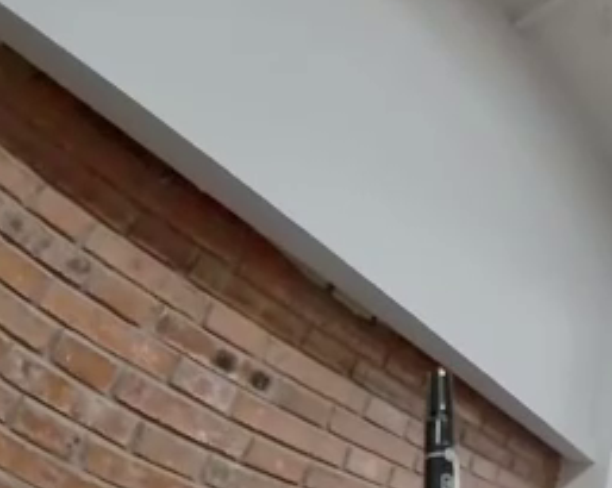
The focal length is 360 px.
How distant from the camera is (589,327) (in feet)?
3.127

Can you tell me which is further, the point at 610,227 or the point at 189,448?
the point at 610,227

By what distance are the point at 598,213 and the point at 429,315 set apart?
125.7 cm

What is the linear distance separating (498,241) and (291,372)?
615 millimetres

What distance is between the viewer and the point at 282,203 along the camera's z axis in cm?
62.0

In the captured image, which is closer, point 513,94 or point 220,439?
point 220,439

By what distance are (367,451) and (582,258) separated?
1.067 meters

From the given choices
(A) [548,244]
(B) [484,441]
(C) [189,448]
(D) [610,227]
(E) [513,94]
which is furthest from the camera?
(D) [610,227]

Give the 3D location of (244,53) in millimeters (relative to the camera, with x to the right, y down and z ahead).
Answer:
(-127, -359, 709)

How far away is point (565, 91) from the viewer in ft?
5.134

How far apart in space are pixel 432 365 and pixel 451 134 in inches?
23.70

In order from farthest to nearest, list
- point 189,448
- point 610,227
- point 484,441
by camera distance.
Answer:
point 610,227 > point 484,441 > point 189,448

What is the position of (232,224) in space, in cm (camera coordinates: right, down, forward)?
(-13.7, -3.7, 71.6)

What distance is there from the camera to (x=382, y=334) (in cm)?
75.5

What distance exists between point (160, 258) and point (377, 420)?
0.515 metres

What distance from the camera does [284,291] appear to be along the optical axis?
706 millimetres

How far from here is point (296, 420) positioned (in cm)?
61.4

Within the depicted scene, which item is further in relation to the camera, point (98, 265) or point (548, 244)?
point (548, 244)

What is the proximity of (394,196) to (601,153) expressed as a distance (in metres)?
1.681

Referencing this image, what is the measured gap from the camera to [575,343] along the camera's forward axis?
0.876 metres

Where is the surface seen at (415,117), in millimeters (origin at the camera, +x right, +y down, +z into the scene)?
(246, -314, 865)

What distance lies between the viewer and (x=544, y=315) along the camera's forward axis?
84.2 cm

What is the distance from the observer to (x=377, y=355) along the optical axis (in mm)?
731
